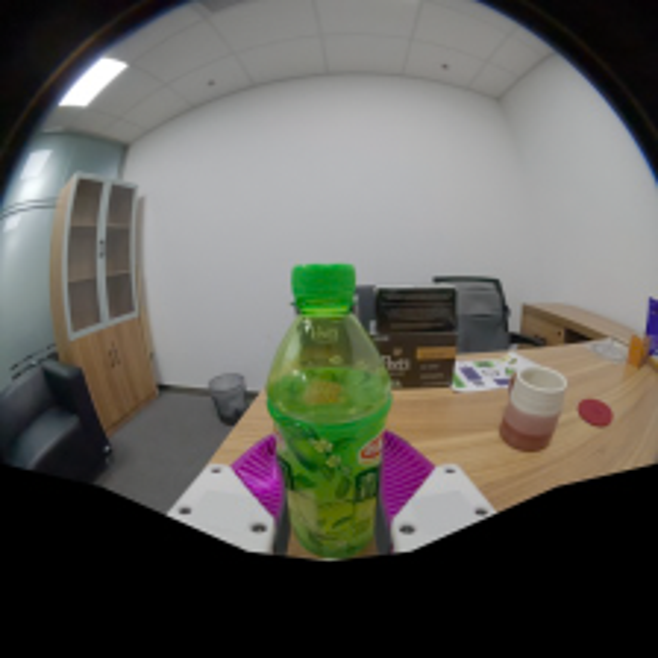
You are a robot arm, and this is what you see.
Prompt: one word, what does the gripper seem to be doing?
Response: Grasping

Prompt: Distance of pixel (359, 527) relative to the point at (536, 406)?
Response: I get 8.8 inches.

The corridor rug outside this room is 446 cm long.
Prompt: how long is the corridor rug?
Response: The corridor rug is 446 cm long.

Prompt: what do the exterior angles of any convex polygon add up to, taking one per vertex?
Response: They always add up to 360 degrees.

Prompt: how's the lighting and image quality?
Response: Evenly lit, slightly soft, fisheye distortion

Prompt: Say which is more distant from the camera: pixel (204, 500) or the wooden table at (500, 471).
Response: The wooden table at (500, 471) is deeper.

Prompt: How much is the distance from the green capped bottle at (324, 412) to the wooden table at (500, 471)?
Response: Just about 9.4 inches.

Prompt: depth of the green capped bottle at (324, 412)
Response: It's about 3.4 inches away.

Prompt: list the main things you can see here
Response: A green drink bottle, a two-tone cup, a dark box, a red disc, a wooden desk, an office chair, a cabinet, a waste bin and a black armchair.

